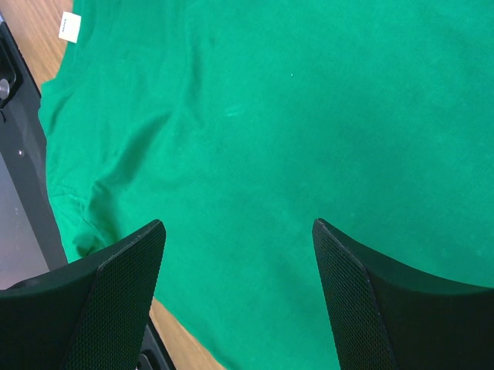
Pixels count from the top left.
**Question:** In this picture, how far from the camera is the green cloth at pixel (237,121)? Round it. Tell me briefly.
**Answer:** Roughly 27 cm.

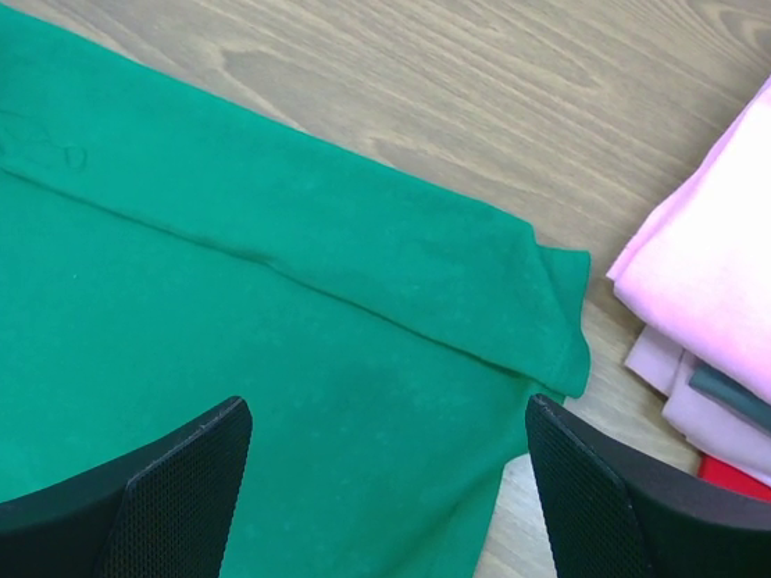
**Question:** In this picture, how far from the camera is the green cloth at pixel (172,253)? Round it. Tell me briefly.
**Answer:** Roughly 29 cm.

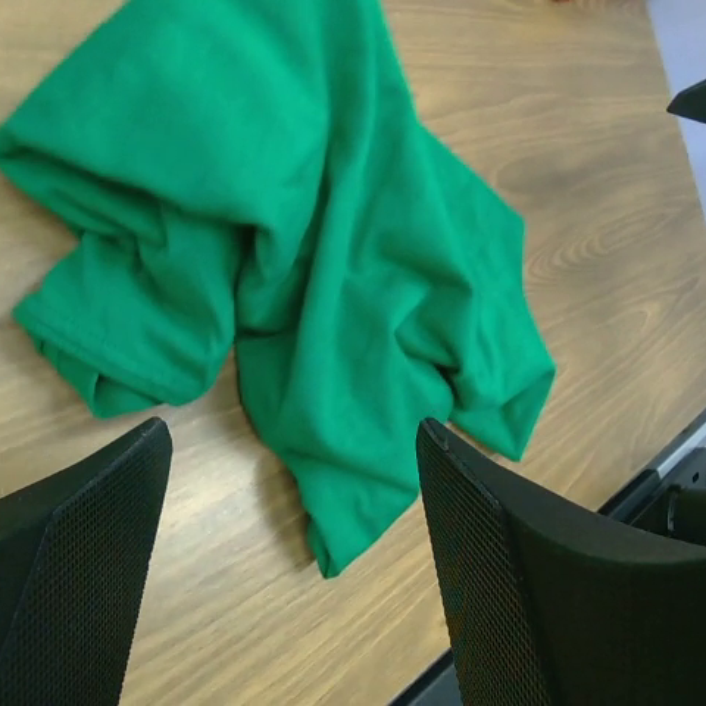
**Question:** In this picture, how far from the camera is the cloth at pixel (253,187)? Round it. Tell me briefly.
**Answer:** Roughly 19 cm.

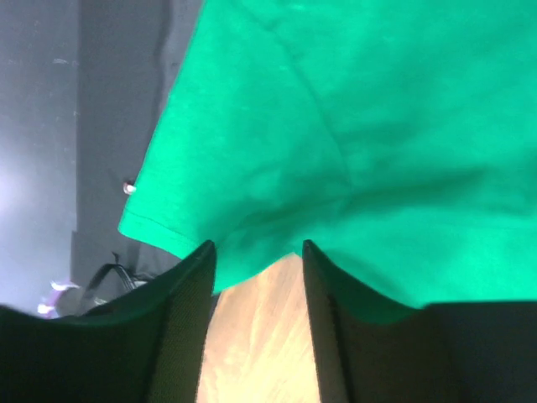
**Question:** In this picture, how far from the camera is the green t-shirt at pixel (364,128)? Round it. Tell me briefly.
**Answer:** Roughly 17 cm.

